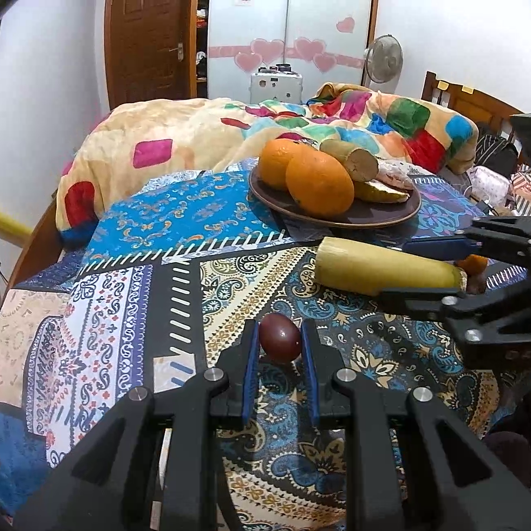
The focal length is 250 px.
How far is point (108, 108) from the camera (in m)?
1.708
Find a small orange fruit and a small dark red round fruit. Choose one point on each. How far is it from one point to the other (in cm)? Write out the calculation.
Small orange fruit: pixel (474, 264), depth ≈ 17.1 cm
Small dark red round fruit: pixel (280, 337), depth ≈ 11.0 cm
Gap in the image plane ≈ 17.1 cm
Depth gap = 17.1 - 11.0 = 6.1 cm
Total distance = sqrt(gap in the image plane^2 + depth gap^2) = sqrt(17.1^2 + 6.1^2) = 18.2 cm
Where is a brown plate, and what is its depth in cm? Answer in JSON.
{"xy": [383, 213], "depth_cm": 23.8}
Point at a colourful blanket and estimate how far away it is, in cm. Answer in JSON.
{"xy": [207, 127], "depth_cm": 51.0}
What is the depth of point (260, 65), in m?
1.514
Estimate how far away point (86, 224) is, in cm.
44.7
